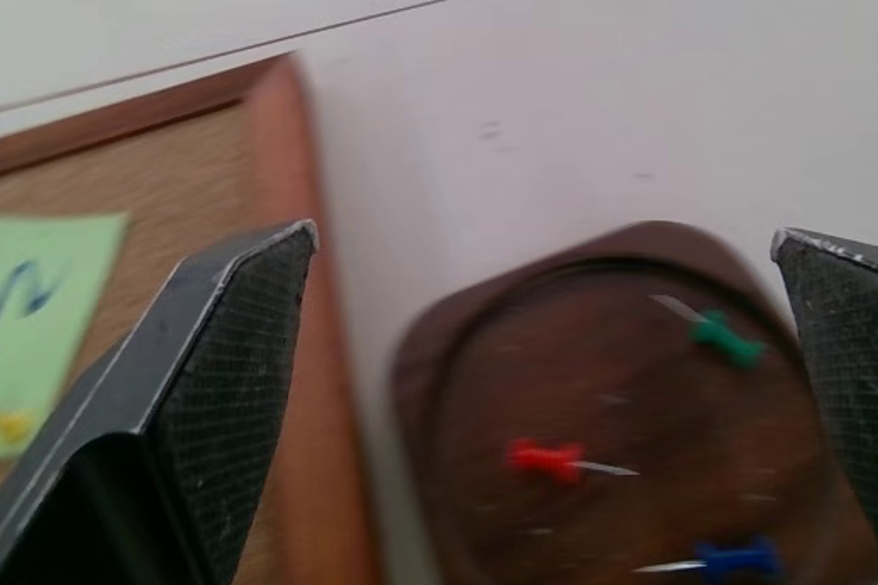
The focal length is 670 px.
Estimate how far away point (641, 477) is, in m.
0.135
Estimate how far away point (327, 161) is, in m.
0.219
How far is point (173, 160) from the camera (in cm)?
21.5
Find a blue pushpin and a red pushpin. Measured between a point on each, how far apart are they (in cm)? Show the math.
Blue pushpin: at (717, 562), depth ≈ 12.4 cm
Red pushpin: at (563, 463), depth ≈ 13.8 cm
Offset across the image ≈ 3.0 cm
Depth offset = 13.8 - 12.4 = 1.4 cm
Straight-line distance = √(offset across the image² + depth offset²) = √(3.0² + 1.4²) = 3.3 cm
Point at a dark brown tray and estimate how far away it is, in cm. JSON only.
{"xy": [555, 353], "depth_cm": 15.3}
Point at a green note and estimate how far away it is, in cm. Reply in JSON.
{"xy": [21, 287], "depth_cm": 19.3}
